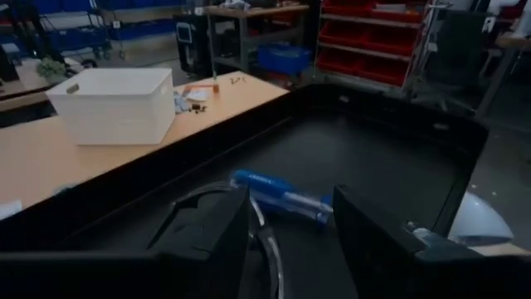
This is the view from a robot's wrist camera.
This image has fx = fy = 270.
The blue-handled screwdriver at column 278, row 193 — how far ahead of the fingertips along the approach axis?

Around 9.9 cm.

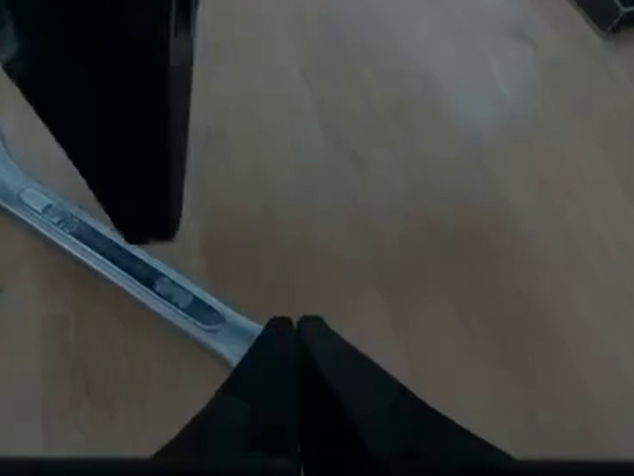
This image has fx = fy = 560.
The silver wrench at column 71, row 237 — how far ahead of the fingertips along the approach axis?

Around 3.9 cm.

